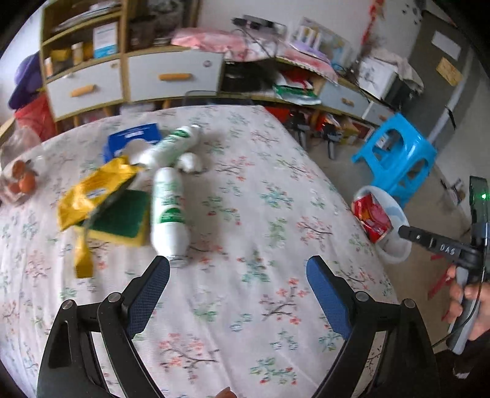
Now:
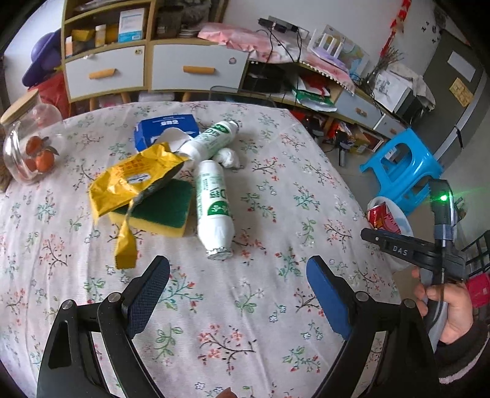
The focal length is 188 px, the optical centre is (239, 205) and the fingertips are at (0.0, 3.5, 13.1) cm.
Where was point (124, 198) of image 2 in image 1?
[83, 212]
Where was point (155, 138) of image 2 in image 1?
[120, 151]
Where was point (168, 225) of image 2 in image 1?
[124, 235]
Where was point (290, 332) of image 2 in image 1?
[257, 341]
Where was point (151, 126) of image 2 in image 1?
[117, 140]
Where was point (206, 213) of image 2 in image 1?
[158, 222]
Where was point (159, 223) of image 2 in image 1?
[116, 234]
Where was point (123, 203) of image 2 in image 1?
[82, 217]
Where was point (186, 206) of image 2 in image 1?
[140, 216]
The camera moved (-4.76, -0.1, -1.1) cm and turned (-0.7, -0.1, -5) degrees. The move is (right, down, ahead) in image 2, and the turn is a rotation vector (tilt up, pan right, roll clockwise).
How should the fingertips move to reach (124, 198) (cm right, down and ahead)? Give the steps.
Same point in image 1: (83, 212)
Lens distortion: too large to triangulate
Depth by eye ~ 15.1 cm
Right of the camera ~ -10.7 cm
Down from the camera ~ -0.7 cm
Offset = (right, down, depth) - fingertips = (-10.7, -0.7, 15.1) - (0.0, 3.5, 13.1) = (-10.7, -4.2, 2.0) cm
If I closed now, would that point be between the fingertips? no
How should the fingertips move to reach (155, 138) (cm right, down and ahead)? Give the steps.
Same point in image 1: (120, 151)
Lens distortion: too large to triangulate
Depth by eye ~ 24.2 cm
Right of the camera ~ -12.2 cm
Down from the camera ~ -9.8 cm
Offset = (right, down, depth) - fingertips = (-12.2, -9.8, 24.2) - (0.0, 3.5, 13.1) = (-12.2, -13.3, 11.1) cm
If I closed now, would that point be between the fingertips? no
